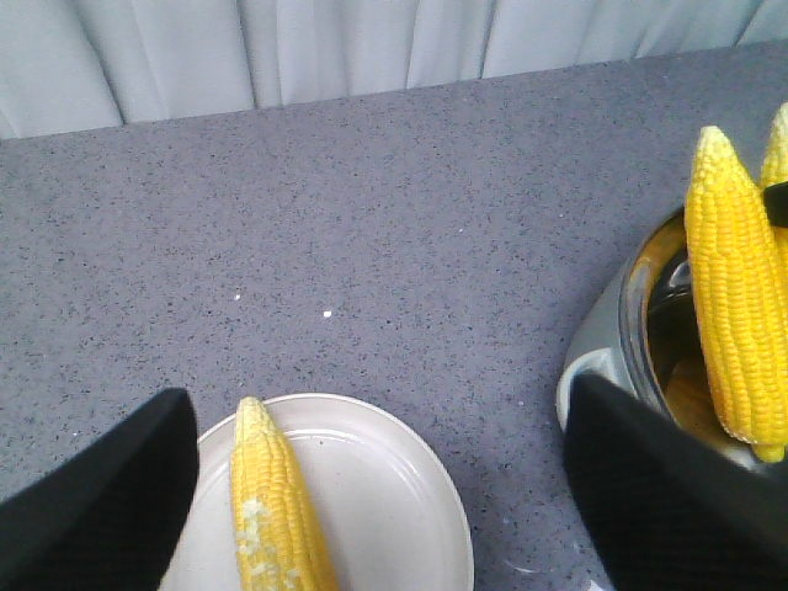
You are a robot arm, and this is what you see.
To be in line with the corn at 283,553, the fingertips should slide 4.8 centimetres to the left.
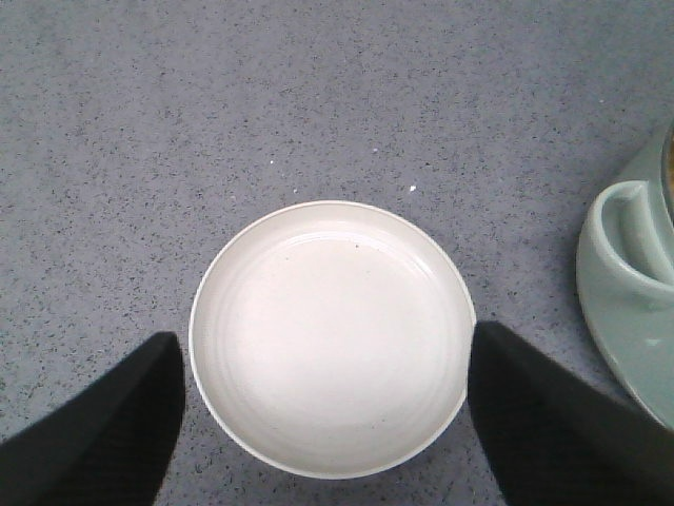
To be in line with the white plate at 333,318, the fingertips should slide 1.2 centimetres to the right.
